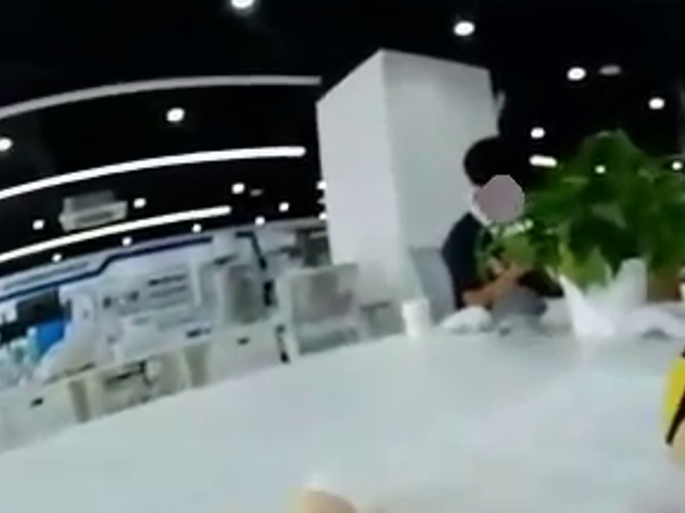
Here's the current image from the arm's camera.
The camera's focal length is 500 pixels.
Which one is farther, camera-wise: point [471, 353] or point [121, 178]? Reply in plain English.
When point [471, 353] and point [121, 178] are compared by camera distance, the farther is point [121, 178].

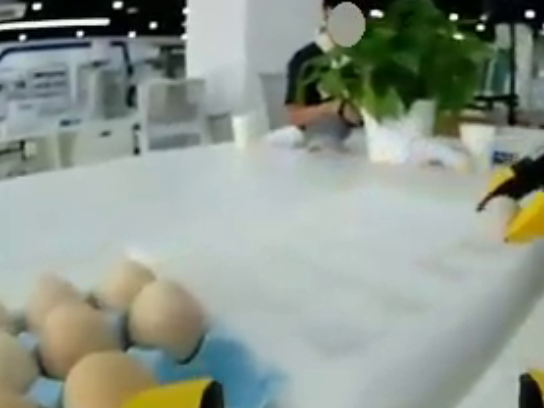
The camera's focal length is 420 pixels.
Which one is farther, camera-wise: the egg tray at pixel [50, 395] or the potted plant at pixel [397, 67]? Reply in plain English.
When the egg tray at pixel [50, 395] and the potted plant at pixel [397, 67] are compared by camera distance, the farther is the potted plant.

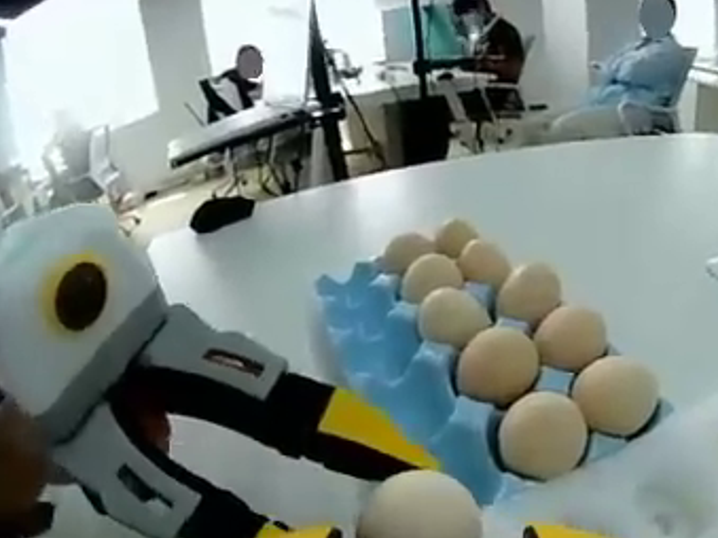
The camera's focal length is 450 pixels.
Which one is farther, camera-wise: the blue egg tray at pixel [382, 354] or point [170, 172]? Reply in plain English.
When the blue egg tray at pixel [382, 354] and point [170, 172] are compared by camera distance, the farther is point [170, 172].

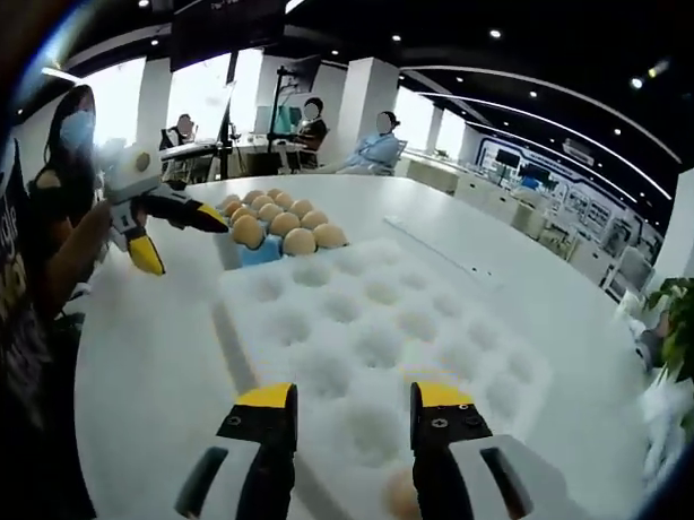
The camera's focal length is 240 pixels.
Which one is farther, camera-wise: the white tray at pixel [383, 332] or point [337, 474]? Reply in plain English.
When the white tray at pixel [383, 332] and point [337, 474] are compared by camera distance, the farther is the white tray at pixel [383, 332].

